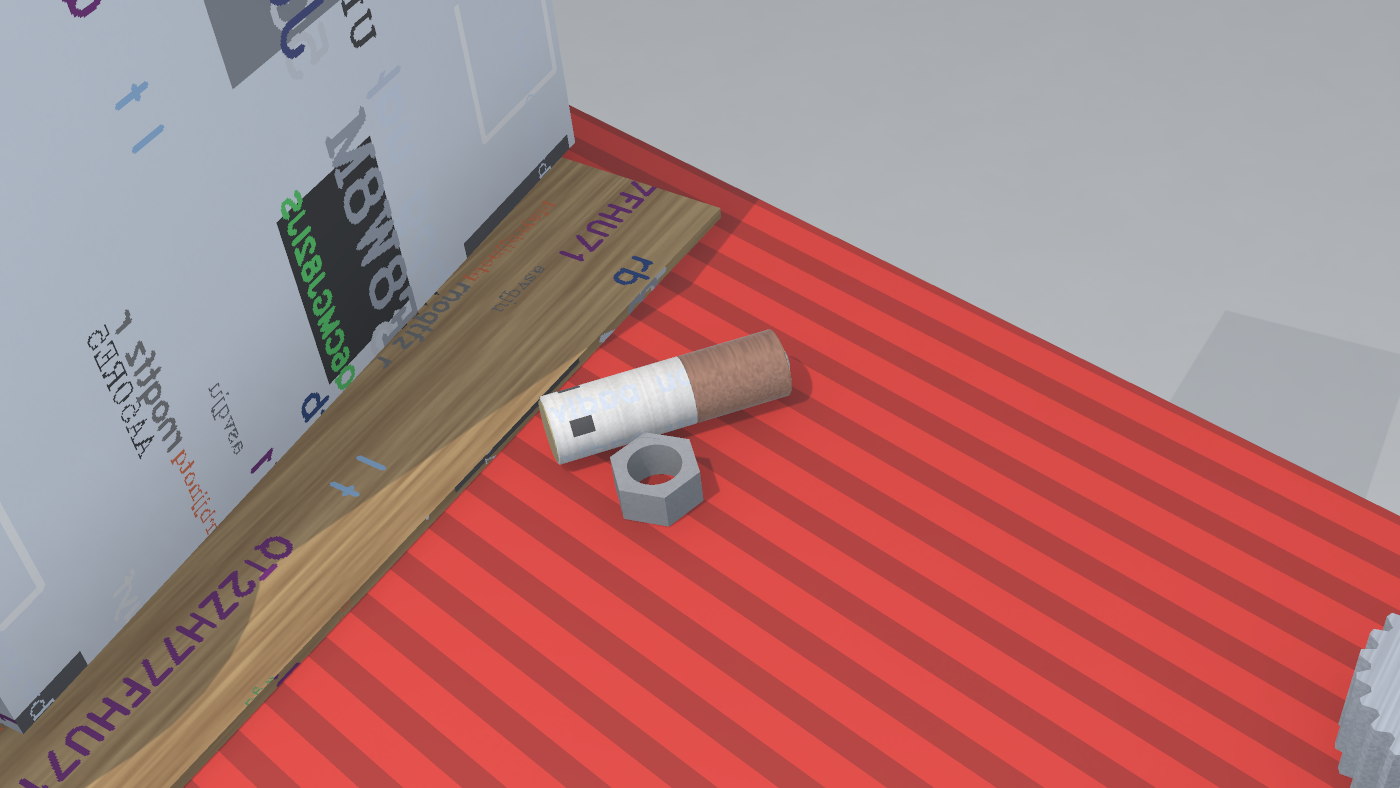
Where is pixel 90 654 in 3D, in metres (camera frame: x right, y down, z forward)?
(-0.112, 0.048, 0.310)

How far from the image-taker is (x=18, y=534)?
0.286 meters

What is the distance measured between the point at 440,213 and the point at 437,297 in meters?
0.019

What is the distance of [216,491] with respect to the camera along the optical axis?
330mm

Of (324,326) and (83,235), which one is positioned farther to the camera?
(324,326)

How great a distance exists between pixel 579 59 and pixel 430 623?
1590mm

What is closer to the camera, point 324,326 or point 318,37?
point 318,37

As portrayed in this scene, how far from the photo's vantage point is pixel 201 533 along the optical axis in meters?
0.329

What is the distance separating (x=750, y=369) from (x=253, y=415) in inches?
3.90

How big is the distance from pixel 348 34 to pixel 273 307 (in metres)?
0.055

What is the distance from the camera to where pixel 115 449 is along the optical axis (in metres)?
0.301

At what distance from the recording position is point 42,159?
26.8 cm

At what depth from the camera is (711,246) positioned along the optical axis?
38.8 centimetres

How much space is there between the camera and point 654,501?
0.323 meters

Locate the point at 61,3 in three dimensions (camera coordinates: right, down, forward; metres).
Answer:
(-0.100, -0.061, 0.263)

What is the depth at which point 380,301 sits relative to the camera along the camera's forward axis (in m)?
0.361

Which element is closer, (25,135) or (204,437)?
(25,135)

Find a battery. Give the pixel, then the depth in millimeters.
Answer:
[665, 395], 336 millimeters
